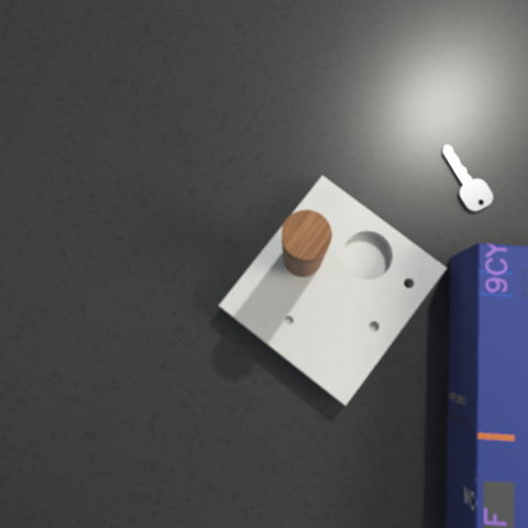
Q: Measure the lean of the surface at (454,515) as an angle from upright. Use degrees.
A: 0
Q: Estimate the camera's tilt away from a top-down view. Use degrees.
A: 9
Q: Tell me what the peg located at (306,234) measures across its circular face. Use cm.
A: 2.3
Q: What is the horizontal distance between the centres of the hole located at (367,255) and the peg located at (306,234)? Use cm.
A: 3.8
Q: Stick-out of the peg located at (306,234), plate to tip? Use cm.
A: 6.7
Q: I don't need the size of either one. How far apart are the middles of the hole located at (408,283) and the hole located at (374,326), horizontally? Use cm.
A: 3.2
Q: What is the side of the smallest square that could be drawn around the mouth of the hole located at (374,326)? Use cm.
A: 0.6
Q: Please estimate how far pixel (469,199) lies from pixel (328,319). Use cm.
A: 11.7
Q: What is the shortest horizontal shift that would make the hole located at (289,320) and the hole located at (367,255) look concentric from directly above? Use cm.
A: 6.0
